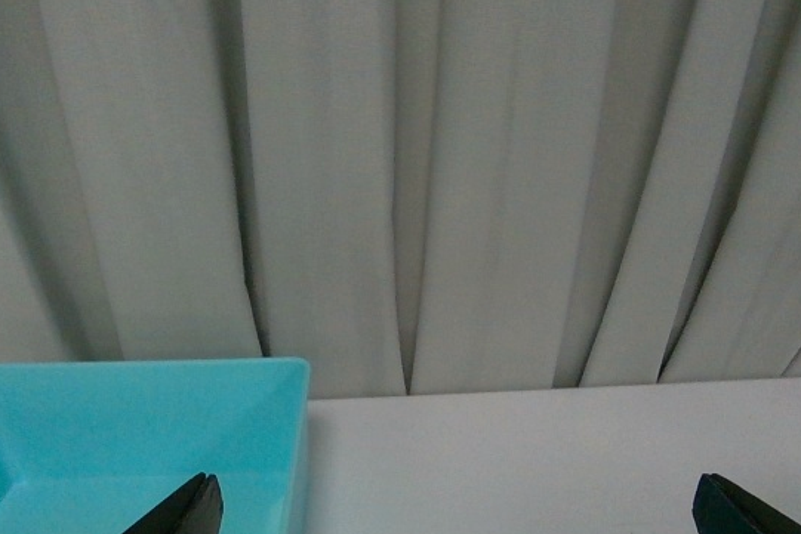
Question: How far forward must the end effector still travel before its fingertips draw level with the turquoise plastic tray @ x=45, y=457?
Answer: I'd say 267 mm.

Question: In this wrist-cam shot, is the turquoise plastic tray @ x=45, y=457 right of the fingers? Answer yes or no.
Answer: No

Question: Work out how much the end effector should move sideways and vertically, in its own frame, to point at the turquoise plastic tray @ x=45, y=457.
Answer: Move 273 mm to the left and 222 mm down.

